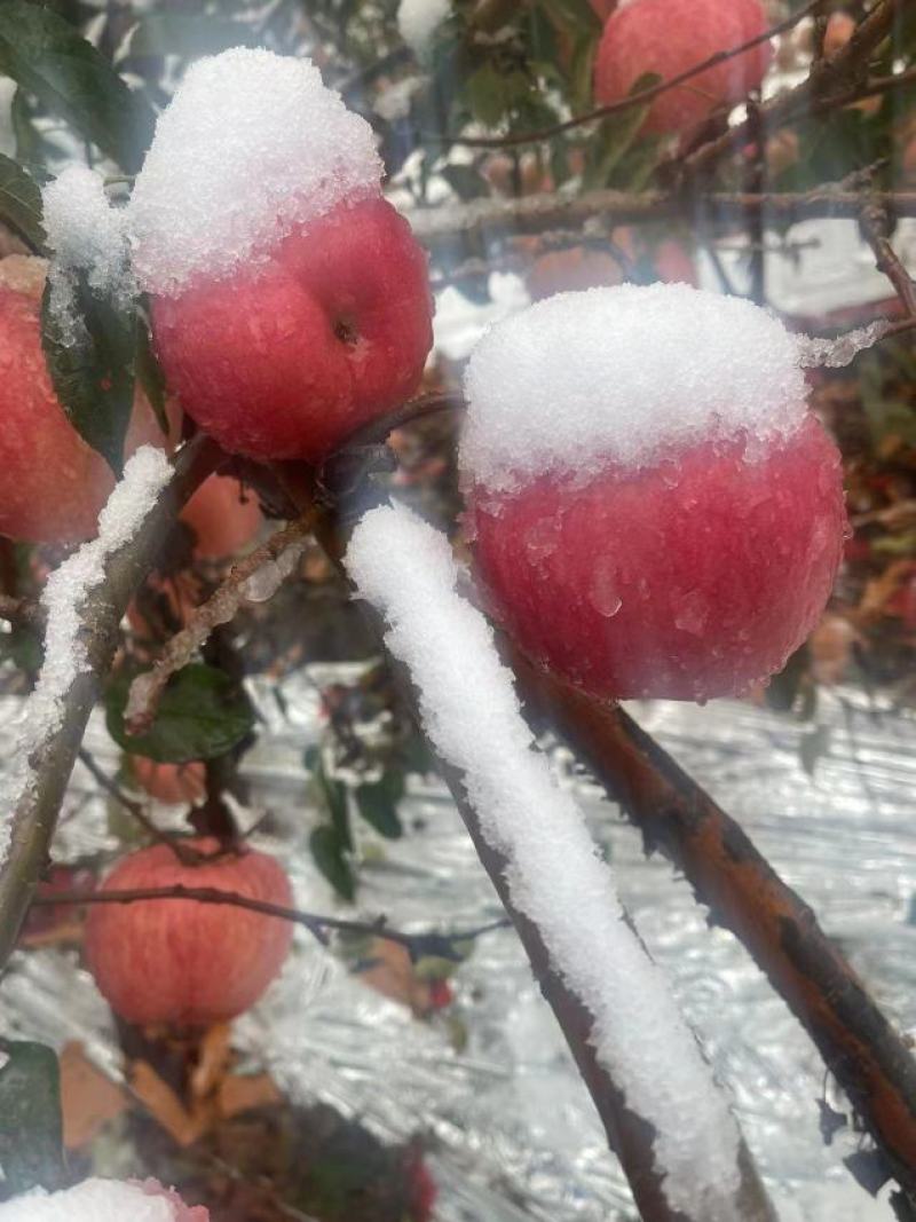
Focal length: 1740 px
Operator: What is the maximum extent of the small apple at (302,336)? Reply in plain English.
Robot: Somewhere around 6.6 cm.
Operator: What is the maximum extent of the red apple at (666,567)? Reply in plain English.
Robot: Somewhere around 8.3 cm.
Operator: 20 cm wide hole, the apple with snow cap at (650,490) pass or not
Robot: Yep
